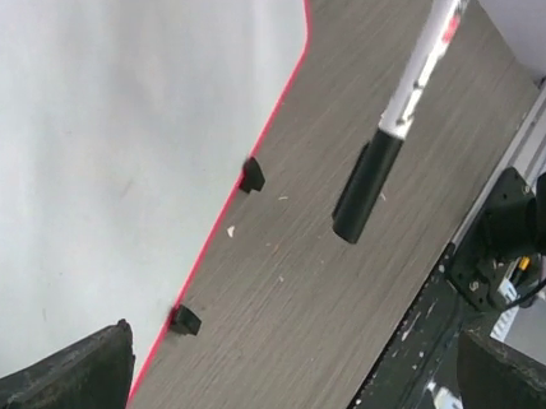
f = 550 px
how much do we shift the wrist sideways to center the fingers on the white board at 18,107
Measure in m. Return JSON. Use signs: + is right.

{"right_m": -0.116}

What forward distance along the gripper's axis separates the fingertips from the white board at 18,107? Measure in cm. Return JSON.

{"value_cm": 11.6}

